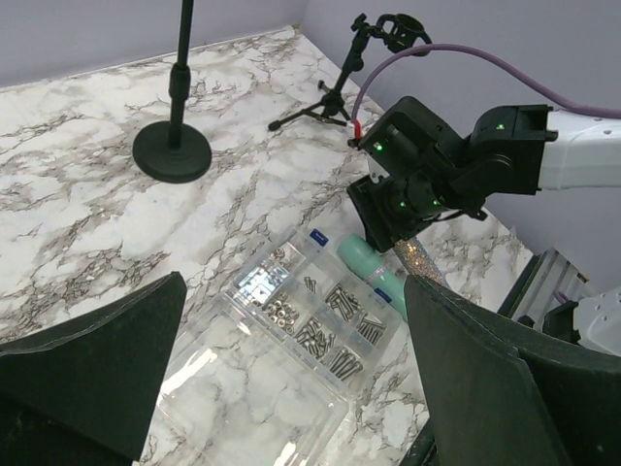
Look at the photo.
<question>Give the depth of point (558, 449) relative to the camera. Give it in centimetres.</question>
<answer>About 6.3 centimetres from the camera.</answer>
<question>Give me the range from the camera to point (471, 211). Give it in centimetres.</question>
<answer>39.9 centimetres, roughly.</answer>
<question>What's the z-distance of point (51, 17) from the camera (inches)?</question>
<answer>Approximately 19.9 inches.</answer>
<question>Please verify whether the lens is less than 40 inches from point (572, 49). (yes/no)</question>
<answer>Yes</answer>
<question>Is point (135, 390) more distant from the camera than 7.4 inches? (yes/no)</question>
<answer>No</answer>
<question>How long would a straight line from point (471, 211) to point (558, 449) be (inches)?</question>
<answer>The distance is about 14.3 inches.</answer>
